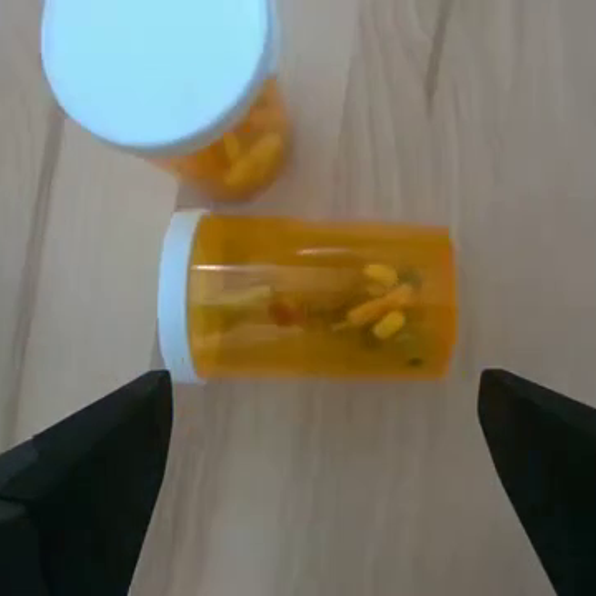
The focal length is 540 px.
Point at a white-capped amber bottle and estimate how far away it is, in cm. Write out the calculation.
Pixel: (300, 298)
Opposite edges: (159, 296), (454, 296)
Apparent span = 454 - 159 = 295 px
Real span ≈ 6.7 cm
Depth = focal length * real span / apparent span = 540 * 6.7 / 295 = 12.3 cm
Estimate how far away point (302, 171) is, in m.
0.162
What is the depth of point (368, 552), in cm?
15.6
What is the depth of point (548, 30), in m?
0.154
